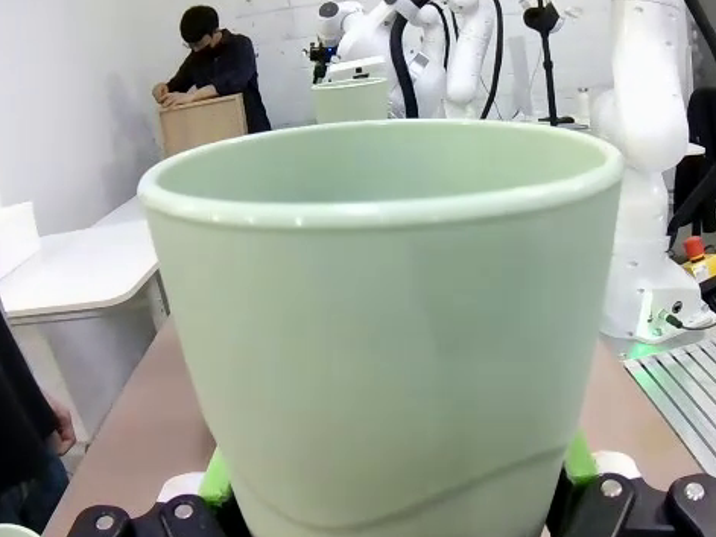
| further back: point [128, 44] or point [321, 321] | Point [128, 44] |
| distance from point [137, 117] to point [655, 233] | 2.927 metres |
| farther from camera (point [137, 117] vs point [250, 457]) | Point [137, 117] |
